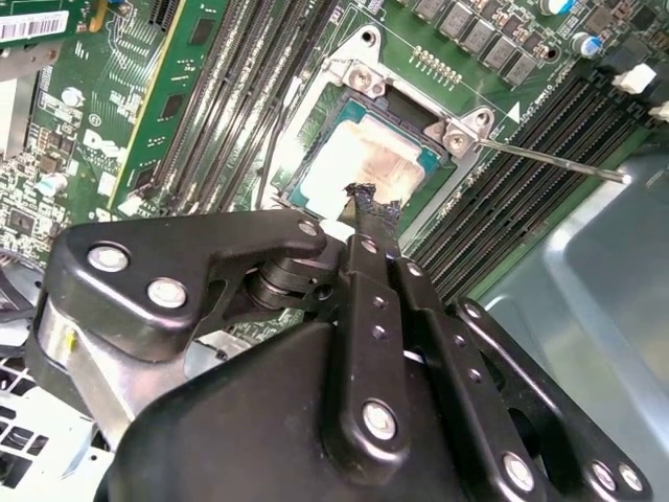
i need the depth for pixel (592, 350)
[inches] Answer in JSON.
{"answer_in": 5.9}
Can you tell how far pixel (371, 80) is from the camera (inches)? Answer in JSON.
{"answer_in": 6.2}
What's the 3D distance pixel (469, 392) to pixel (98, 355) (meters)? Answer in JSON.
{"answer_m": 0.065}
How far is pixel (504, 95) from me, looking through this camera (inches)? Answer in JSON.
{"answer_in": 6.4}
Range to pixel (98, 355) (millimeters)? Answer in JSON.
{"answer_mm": 65}
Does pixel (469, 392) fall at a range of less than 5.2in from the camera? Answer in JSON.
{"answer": true}
